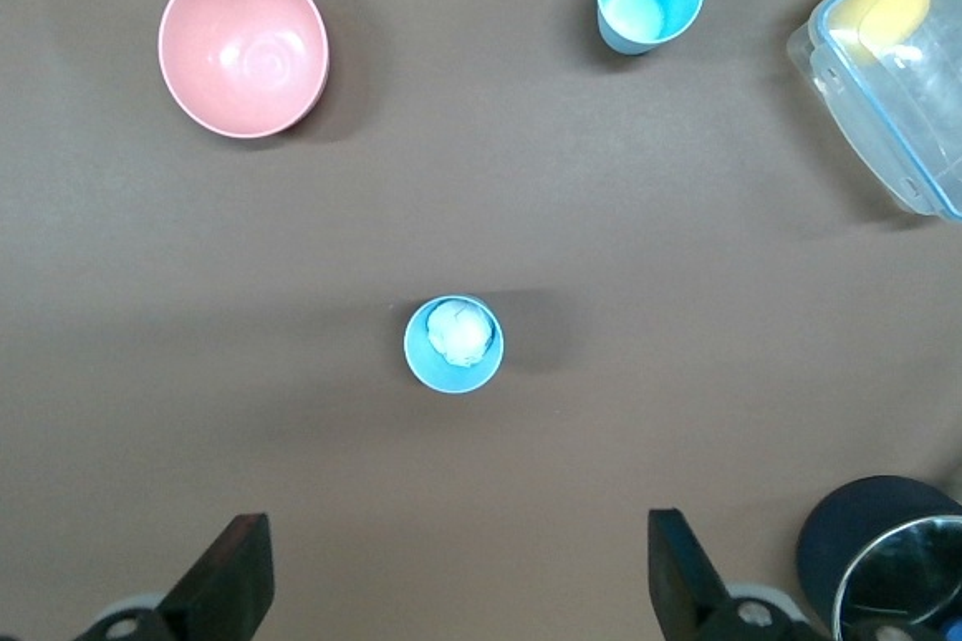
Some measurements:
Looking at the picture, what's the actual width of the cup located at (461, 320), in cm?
Approximately 8.4 centimeters.
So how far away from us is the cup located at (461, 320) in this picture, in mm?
Approximately 561 millimeters.
